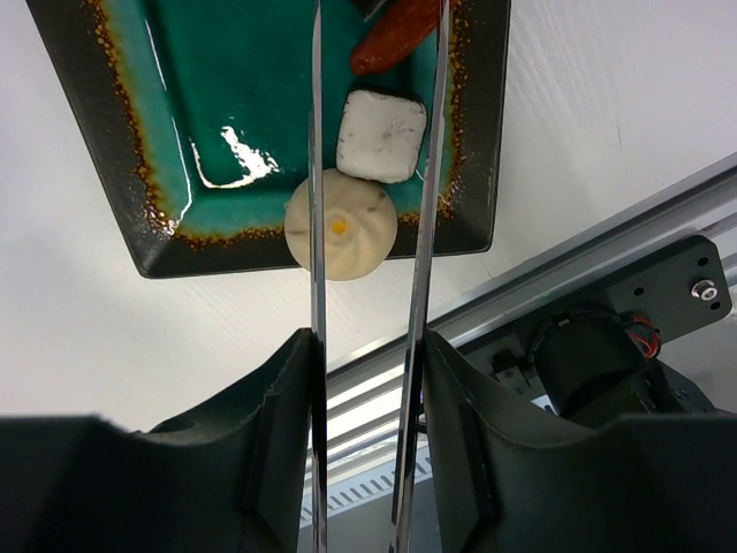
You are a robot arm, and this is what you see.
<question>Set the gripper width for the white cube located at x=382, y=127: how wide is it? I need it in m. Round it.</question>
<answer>Approximately 0.04 m.</answer>
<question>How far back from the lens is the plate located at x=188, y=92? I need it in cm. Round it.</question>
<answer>Approximately 22 cm.</answer>
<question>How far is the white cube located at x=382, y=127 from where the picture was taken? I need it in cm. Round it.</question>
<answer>Approximately 21 cm.</answer>
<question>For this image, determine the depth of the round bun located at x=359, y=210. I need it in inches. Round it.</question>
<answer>Approximately 9 in.</answer>
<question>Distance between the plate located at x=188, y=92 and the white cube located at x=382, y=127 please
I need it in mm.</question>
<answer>Approximately 101 mm.</answer>
